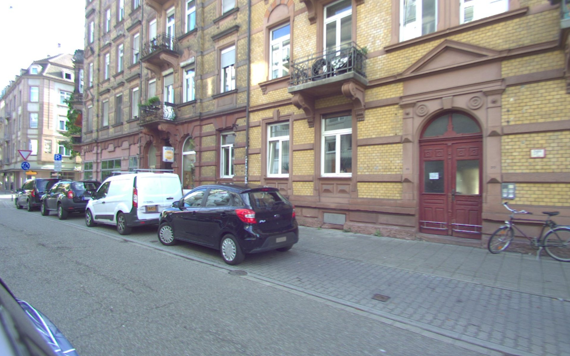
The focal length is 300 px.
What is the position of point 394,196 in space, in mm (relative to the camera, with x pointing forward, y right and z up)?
(8400, 3084, -510)

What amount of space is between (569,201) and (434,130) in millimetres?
3099

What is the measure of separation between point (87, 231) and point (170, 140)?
6.63 meters

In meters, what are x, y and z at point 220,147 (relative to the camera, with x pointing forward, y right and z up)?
(13.73, -2.98, 1.38)

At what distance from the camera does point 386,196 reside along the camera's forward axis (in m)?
8.50

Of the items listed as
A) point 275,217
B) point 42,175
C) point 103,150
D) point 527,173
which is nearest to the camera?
point 275,217

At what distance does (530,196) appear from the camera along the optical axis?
6.55 metres

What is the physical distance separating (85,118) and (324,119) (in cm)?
2294

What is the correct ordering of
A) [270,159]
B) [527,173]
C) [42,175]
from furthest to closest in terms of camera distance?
[42,175] → [270,159] → [527,173]

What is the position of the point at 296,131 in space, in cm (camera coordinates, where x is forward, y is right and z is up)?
(1061, 41, 162)

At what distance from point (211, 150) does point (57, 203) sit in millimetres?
6807

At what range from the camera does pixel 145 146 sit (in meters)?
17.6

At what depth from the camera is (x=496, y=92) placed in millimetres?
6906

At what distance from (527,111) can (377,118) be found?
11.1 ft

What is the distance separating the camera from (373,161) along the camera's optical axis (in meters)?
8.78

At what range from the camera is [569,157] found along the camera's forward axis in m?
6.18

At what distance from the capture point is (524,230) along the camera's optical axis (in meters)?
6.29

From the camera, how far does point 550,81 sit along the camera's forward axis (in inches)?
251

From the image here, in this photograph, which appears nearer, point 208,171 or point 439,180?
point 439,180

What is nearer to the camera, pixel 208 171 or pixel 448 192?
pixel 448 192

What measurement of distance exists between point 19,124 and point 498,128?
55.6 m

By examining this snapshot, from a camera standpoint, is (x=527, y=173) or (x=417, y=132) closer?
(x=527, y=173)

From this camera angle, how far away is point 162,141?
1648cm
